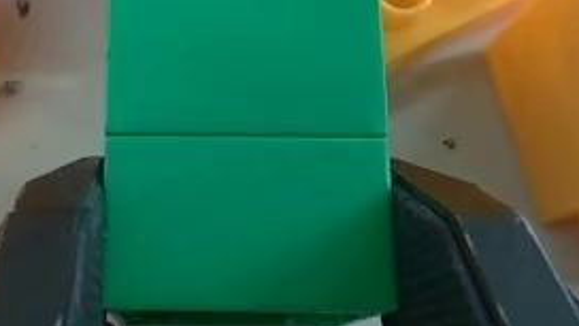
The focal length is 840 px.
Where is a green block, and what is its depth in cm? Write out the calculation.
Pixel: (275, 56)
Opposite edges: (109, 46), (382, 49)
Apparent size = √((382 - 109)² + (49 - 46)²) = 273 px
Real size ≈ 2.9 cm
Distance = focal length × real size / apparent size = 840 × 2.9 / 273 = 8.9 cm
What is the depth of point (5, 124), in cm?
11.6
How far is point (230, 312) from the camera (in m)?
0.085
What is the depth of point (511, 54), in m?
0.116
